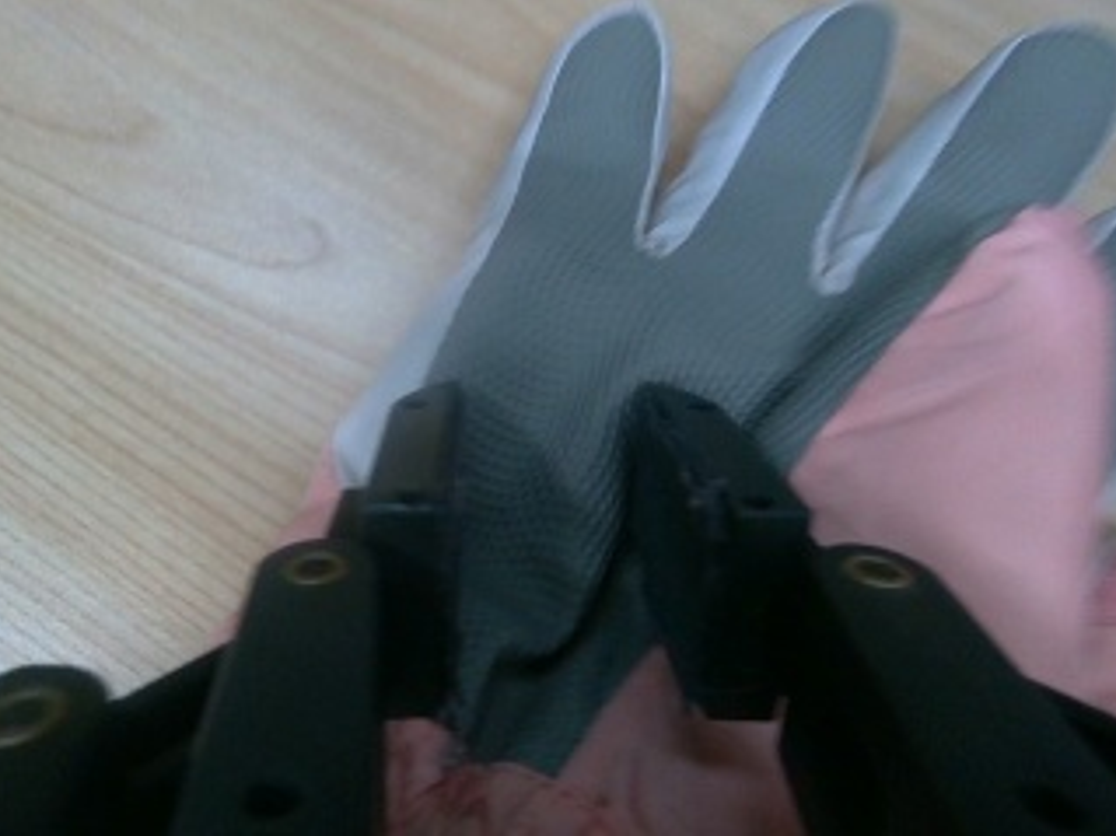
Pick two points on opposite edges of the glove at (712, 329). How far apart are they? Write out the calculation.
Physical span ~ 6.1 cm
Opposite edges: (515, 155), (819, 424)
Span in the image = sqrt((819 - 515)**2 + (424 - 155)**2) = 406 px
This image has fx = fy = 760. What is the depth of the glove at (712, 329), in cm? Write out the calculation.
Depth = focal length * physical span / span in the image = 760 * 6.1 / 406 = 11.4 cm
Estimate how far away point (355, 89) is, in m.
0.15
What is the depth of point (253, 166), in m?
0.14
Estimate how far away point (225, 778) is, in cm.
4.8
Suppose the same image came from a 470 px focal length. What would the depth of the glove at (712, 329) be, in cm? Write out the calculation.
Depth = focal length * physical span / span in the image = 470 * 6.1 / 406 = 7.1 cm
